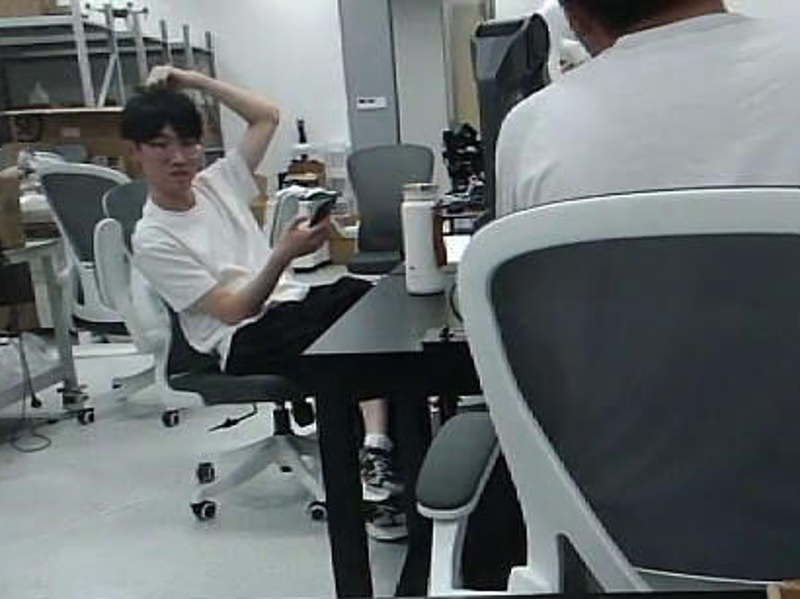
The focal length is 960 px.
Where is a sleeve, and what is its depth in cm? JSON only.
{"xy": [176, 274], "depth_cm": 231.7}
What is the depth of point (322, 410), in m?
1.40
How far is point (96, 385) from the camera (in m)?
4.21
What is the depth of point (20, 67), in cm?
555.7
